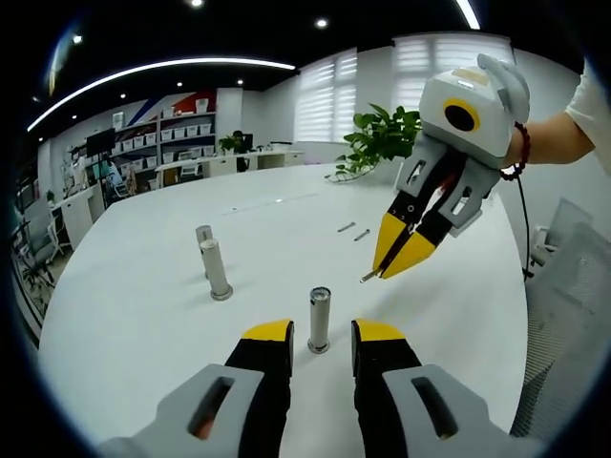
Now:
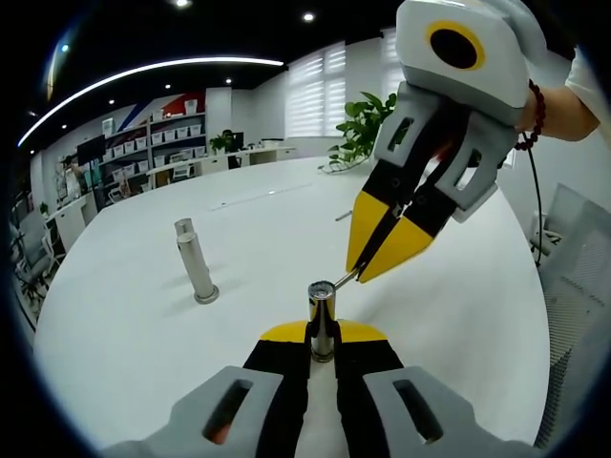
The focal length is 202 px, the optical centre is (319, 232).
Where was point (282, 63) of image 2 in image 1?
[293, 67]
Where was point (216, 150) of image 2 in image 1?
[225, 150]
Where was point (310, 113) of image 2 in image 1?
[319, 118]
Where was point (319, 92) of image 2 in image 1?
[329, 97]
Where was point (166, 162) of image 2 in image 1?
[175, 159]
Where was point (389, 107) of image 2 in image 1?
[396, 120]
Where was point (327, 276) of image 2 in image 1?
[327, 281]
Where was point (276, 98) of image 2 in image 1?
[286, 102]
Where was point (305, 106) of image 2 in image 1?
[314, 111]
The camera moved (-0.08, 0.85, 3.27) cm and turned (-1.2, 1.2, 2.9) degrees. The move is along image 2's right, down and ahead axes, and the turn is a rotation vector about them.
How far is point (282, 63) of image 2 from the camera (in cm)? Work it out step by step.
In image 1: (293, 67)
Lens distortion: too large to triangulate
Depth ≈ 300.3 cm
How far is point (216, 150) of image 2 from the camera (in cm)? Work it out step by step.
In image 1: (225, 150)
Lens distortion: too large to triangulate
Depth ≈ 275.6 cm
